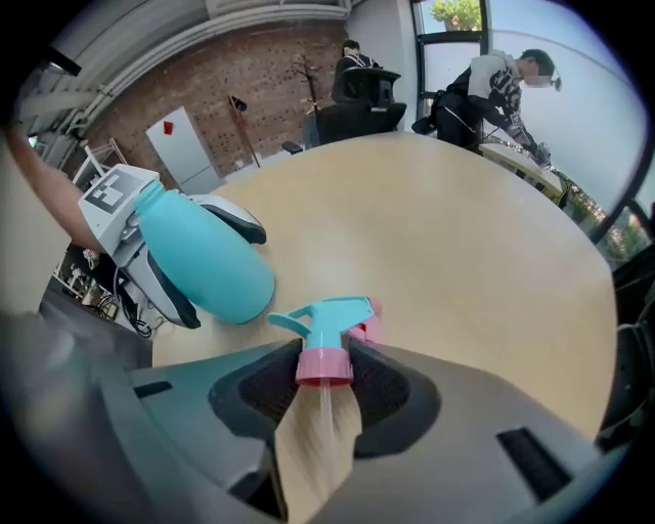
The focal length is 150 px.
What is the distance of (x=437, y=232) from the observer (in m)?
0.20

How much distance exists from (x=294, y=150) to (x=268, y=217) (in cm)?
88.8

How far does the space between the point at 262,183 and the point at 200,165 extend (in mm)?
2059

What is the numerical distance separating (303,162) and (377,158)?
0.23 metres

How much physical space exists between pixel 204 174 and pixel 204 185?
0.16 m

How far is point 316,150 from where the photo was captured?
0.49m

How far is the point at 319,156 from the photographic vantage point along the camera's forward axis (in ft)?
1.48

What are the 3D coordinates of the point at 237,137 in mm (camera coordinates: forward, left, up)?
(1823, 1393, 1980)

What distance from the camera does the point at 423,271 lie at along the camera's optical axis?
0.564 ft

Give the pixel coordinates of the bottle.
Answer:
[206, 267]

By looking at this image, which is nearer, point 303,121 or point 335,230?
point 335,230

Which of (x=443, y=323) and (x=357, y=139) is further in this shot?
(x=357, y=139)

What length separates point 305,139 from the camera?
2253 mm

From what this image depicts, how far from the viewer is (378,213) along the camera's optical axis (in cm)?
24.5

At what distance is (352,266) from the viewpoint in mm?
195

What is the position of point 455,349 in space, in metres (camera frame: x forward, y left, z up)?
(0.115, -0.128, -0.085)

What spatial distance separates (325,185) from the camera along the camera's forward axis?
32.2cm

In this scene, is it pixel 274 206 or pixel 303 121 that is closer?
pixel 274 206
